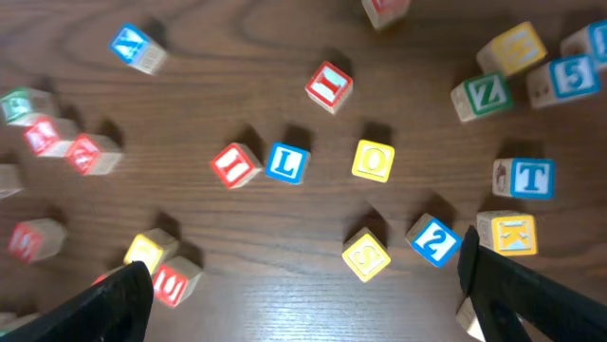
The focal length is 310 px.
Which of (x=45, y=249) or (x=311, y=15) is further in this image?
(x=45, y=249)

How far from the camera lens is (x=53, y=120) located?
0.305 meters

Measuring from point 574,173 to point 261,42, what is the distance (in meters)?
0.301

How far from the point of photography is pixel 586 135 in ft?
0.843

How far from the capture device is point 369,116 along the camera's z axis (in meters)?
0.283

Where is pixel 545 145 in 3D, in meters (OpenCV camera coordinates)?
(0.211, -0.020, 0.262)

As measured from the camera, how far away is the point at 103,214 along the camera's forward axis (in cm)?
32.3

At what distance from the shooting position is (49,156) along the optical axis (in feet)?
1.022

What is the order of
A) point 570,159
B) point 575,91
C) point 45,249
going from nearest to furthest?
point 575,91, point 570,159, point 45,249

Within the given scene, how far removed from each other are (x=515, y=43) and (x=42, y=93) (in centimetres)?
44.7

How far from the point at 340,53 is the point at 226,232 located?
203mm

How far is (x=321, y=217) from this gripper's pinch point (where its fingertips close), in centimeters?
19.6

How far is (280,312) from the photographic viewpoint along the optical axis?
29.5 centimetres

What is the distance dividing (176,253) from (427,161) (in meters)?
0.258

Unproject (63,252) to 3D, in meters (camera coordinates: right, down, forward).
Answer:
(-0.258, 0.089, 0.331)

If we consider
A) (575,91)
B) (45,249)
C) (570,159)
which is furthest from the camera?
(45,249)

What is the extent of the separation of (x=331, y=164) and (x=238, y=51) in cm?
14.3

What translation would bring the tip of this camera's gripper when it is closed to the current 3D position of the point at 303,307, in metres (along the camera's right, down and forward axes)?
(0.003, 0.096, 0.197)

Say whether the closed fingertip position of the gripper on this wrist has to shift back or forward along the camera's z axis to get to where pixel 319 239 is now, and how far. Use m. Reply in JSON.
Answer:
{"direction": "forward", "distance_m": 0.195}

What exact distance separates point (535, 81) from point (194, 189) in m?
0.318

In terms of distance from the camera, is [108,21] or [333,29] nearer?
[333,29]

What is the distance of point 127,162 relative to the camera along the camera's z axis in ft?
1.044

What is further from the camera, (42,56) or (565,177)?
(42,56)

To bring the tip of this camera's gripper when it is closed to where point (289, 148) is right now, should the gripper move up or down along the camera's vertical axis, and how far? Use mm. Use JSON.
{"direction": "up", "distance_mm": 53}

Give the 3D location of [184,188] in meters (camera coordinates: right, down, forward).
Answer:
(-0.117, 0.019, 0.309)

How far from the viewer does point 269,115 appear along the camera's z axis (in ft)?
0.972

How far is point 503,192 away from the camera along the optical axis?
0.248 metres
